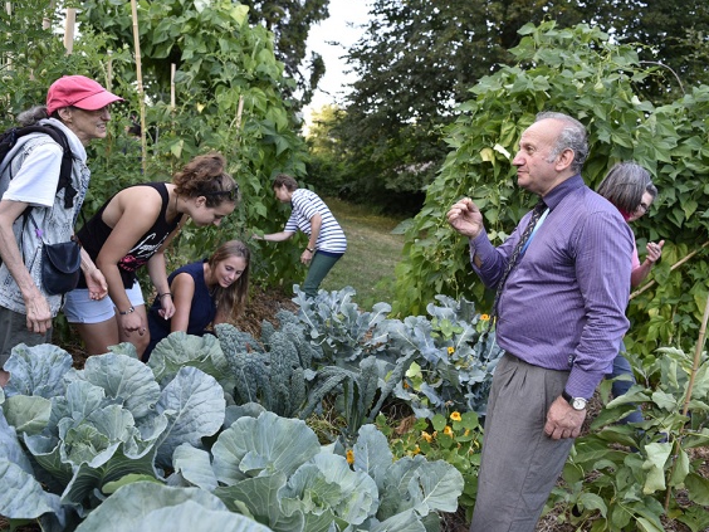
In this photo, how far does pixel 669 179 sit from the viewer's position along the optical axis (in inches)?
178

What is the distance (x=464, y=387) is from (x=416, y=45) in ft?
67.0

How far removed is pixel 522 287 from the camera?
2.29 metres

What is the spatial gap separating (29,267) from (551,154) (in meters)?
1.92

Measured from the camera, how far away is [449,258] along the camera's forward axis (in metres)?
4.59

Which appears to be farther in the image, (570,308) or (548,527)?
(548,527)

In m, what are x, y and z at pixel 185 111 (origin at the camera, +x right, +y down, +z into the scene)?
(-1.36, -1.24, 5.43)

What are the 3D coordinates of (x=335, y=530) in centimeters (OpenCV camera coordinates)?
(-4, 60, 156)

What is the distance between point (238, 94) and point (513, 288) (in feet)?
12.5

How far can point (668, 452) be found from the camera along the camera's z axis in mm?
2587

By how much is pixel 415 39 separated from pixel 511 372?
71.1 feet

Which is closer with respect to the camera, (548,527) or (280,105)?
(548,527)

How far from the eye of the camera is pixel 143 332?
136 inches

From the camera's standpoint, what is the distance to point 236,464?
67.1 inches

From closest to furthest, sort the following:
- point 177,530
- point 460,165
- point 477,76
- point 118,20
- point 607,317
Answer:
point 177,530 → point 607,317 → point 460,165 → point 118,20 → point 477,76

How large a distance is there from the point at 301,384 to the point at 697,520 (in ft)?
5.90

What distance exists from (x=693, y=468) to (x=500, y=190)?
1.99 metres

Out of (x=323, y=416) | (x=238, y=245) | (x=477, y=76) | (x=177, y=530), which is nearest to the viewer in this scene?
(x=177, y=530)

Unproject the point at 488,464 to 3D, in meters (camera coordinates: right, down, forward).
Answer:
(0.47, 0.70, 2.42)

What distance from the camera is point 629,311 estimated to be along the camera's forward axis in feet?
15.6

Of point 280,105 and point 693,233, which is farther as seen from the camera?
point 280,105

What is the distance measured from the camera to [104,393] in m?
1.87

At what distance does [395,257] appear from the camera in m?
13.9
